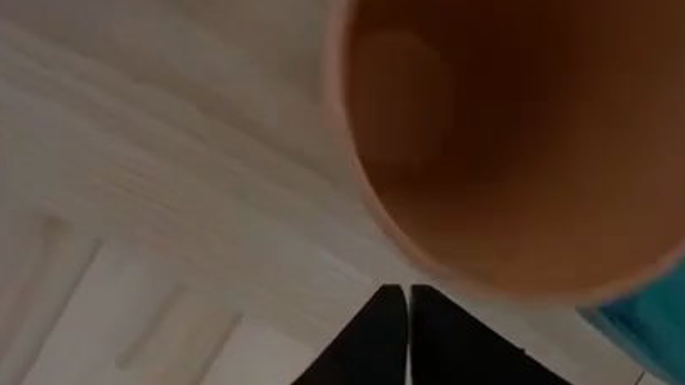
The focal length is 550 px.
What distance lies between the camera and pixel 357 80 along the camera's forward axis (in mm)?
218

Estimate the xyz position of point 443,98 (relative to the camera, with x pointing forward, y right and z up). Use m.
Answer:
(0.222, 0.041, 0.038)

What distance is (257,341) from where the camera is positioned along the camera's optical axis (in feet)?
0.850

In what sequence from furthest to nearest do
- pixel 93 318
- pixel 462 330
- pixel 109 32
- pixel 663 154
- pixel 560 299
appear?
pixel 93 318 > pixel 109 32 > pixel 663 154 > pixel 560 299 > pixel 462 330

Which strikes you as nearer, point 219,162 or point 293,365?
point 219,162

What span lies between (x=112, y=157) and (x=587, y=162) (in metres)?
0.160

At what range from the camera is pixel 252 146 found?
0.212 meters

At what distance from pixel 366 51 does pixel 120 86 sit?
0.300ft

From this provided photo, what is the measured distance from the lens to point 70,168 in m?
0.201

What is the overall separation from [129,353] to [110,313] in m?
0.021

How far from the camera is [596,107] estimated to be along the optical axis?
0.145m

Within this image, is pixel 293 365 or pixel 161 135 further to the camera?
pixel 293 365

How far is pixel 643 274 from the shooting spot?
10.8 cm

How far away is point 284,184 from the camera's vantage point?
0.216 meters

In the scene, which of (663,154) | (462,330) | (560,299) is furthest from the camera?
(663,154)

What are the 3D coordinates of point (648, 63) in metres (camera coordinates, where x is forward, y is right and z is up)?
(0.130, 0.074, 0.031)

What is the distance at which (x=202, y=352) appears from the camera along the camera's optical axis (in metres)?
0.255

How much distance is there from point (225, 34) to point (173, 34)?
1.8 cm

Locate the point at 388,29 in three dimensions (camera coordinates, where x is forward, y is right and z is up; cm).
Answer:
(21.3, 1.8, 6.2)

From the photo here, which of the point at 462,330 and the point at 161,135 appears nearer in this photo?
the point at 462,330

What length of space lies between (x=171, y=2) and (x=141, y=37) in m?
0.017

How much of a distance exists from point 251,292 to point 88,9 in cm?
11.8

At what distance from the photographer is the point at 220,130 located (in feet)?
0.686
